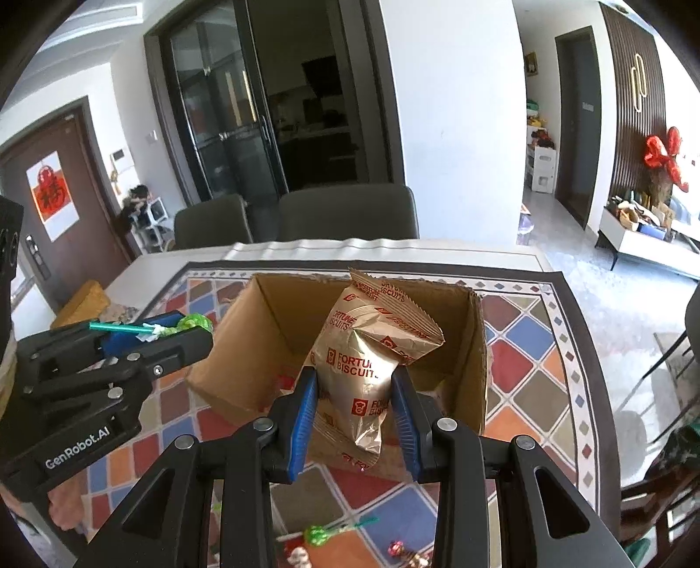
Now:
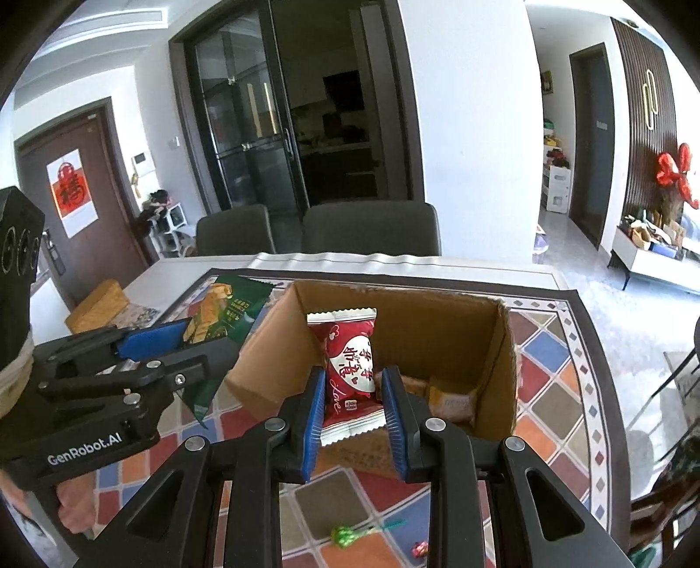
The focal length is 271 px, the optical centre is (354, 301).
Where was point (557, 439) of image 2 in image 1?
[541, 431]
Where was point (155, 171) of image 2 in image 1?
[134, 166]
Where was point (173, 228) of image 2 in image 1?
[154, 223]
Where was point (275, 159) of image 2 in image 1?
[254, 147]
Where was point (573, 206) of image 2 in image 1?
[559, 186]
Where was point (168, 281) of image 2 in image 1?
[147, 278]
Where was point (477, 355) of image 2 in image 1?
[451, 345]
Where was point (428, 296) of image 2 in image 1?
[392, 284]
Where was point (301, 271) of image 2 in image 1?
[275, 261]
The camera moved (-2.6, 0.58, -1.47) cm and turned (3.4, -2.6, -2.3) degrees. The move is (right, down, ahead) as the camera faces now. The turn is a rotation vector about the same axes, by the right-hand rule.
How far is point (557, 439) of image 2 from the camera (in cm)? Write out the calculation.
Match in image 1: (541, 431)
Lens distortion: too large to triangulate
Depth by eye ≈ 23.0 cm
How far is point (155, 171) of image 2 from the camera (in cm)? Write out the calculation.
Match in image 1: (134, 166)
Lens distortion: too large to triangulate
Depth by eye ≈ 161.5 cm
